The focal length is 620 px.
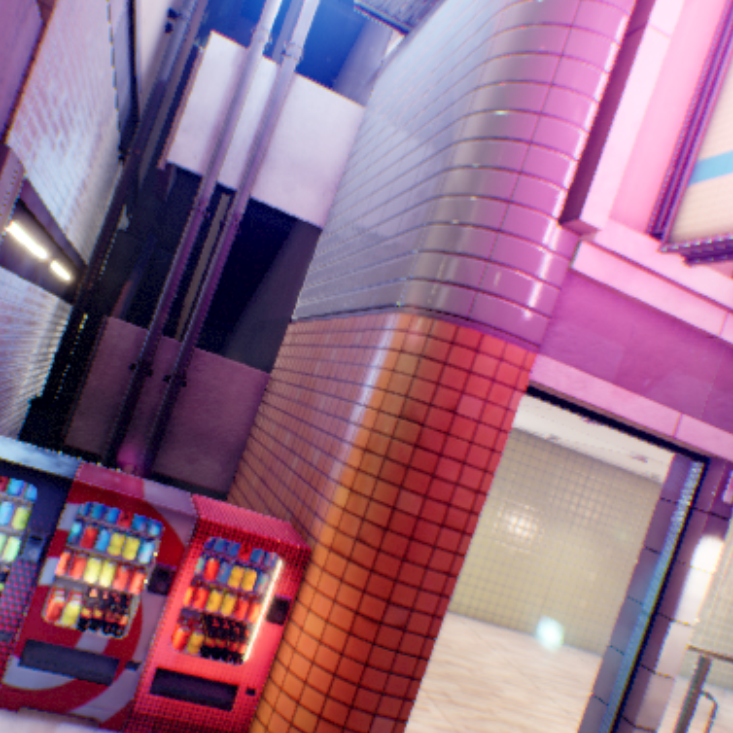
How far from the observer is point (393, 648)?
546 cm

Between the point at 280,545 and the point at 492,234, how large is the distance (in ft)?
11.2

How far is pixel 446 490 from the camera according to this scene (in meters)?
5.58

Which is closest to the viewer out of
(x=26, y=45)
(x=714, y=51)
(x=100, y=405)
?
(x=26, y=45)

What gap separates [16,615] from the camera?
490 cm

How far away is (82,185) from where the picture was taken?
8.27 m

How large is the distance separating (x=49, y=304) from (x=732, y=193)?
27.7 feet

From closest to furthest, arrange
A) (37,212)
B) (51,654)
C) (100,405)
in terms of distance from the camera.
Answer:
(51,654), (37,212), (100,405)

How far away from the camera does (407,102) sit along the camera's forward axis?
8.29 m

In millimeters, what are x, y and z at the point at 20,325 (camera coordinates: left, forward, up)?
(4338, 7311, 511)

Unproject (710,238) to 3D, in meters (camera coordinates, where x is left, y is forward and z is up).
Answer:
(-2.67, 5.34, 1.00)

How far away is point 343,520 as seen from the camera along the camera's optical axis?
571 cm

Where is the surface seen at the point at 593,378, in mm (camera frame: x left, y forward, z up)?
(-2073, 6120, -120)

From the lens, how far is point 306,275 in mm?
10191

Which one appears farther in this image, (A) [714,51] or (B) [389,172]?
(B) [389,172]

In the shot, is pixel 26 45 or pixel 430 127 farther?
pixel 430 127

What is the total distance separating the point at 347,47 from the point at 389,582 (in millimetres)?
12117

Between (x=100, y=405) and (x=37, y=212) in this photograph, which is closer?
(x=37, y=212)

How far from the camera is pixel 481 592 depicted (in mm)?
14501

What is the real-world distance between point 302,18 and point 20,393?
7.19 metres

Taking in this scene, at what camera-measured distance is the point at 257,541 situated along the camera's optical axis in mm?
5629

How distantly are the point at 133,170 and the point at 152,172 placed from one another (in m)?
8.68

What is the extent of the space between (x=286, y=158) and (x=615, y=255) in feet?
19.2
